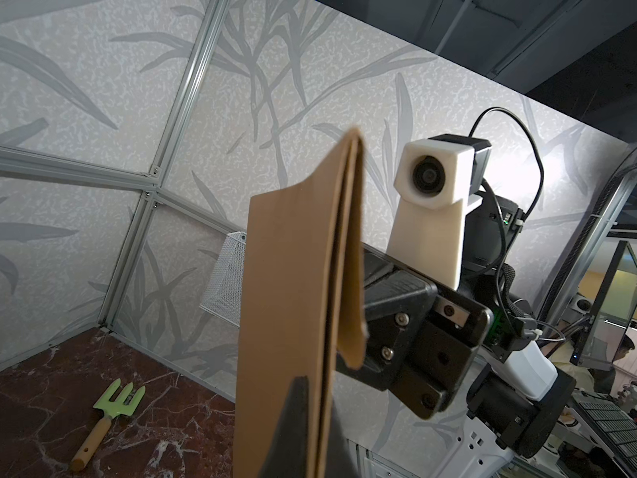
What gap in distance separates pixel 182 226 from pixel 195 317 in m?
0.245

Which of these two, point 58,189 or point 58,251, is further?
point 58,251

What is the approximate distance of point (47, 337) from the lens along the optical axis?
58.8cm

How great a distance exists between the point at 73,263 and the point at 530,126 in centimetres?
111.8

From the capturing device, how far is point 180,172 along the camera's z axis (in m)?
0.720

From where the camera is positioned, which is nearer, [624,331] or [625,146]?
[624,331]

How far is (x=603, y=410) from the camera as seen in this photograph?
2.002 ft

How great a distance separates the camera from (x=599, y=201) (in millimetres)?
655

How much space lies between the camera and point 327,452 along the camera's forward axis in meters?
0.063

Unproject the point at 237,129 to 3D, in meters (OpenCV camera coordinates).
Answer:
(-0.217, -0.272, 0.703)

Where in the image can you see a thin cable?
[542, 175]

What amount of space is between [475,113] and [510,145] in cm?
11.3

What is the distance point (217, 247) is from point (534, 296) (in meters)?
0.829

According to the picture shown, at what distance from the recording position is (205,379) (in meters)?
0.759

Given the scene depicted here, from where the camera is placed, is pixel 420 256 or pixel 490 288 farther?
pixel 490 288

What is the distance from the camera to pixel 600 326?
51.8cm

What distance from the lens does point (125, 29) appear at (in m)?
0.487

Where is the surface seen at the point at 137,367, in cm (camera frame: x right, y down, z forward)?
(-43.7, 29.0, 62.8)
